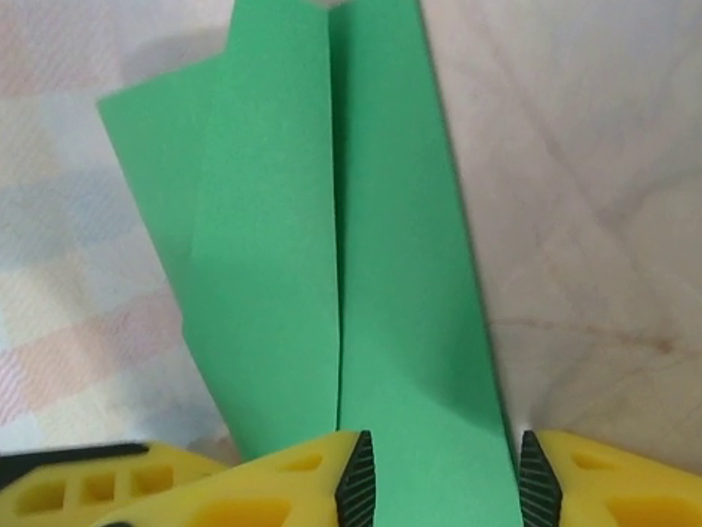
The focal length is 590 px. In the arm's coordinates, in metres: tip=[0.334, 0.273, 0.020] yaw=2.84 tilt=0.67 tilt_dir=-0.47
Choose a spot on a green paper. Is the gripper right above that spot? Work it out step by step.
Green paper: at (419, 387)
Where the gripper would land: (477, 432)
Offset right in the picture ≈ -0.012 m
Offset up in the picture ≈ 0.005 m
Picture right, in the arm's axes = (cos(yaw), sin(yaw)) = (cos(2.84), sin(2.84)) = (-0.955, 0.297)
Picture up, in the arm's axes = (-sin(yaw), cos(yaw)) = (-0.297, -0.955)
Move = offset right × picture right + offset up × picture up = -0.012 × (-0.955, 0.297) + 0.005 × (-0.297, -0.955) = (0.010, -0.008) m
Target = tip + move = (0.334, 0.273) + (0.010, -0.008) = (0.344, 0.265) m
Distance to move = √(0.010² + (-0.008)²) = 0.013 m
Lined up (within 0.02 m)? 0.013 < 0.02, so yes
